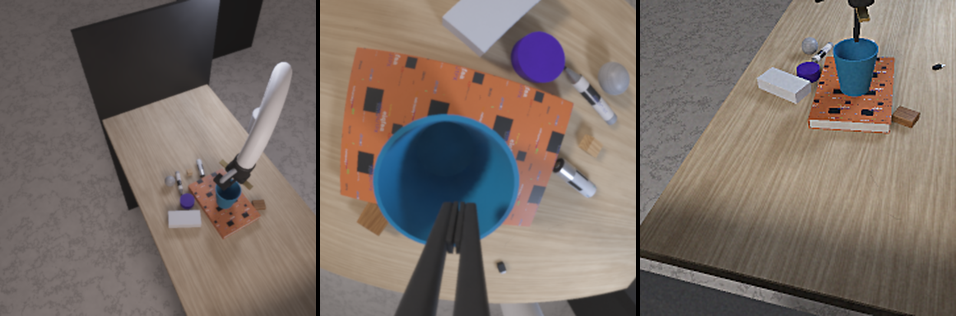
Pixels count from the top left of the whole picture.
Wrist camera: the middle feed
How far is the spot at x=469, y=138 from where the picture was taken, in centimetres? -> Depth: 19.0 centimetres.
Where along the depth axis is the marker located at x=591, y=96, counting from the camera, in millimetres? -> I'd say 206 millimetres.
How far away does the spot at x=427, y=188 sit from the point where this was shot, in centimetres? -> The spot at x=427, y=188 sits about 17.0 centimetres away.
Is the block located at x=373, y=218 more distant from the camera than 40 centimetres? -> no
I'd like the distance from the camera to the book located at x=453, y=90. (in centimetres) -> Around 17.8 centimetres.
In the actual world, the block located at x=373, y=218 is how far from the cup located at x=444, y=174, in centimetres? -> Best guess: 10.3 centimetres.
